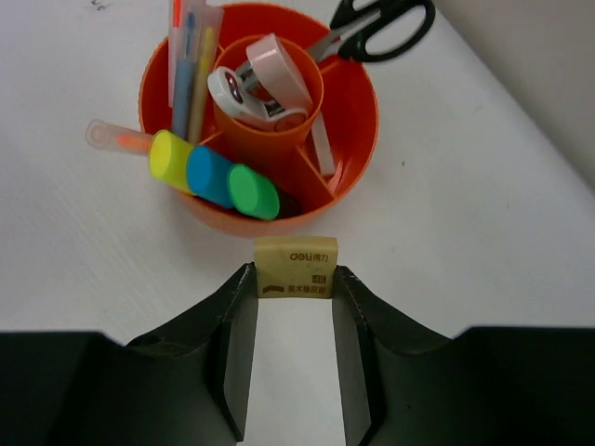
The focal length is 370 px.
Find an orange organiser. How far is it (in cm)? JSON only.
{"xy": [339, 85], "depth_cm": 26.2}
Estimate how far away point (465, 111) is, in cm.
35.6
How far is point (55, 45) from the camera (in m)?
0.30
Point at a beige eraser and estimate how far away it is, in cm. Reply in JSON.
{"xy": [296, 267], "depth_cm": 13.8}
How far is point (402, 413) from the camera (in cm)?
5.7
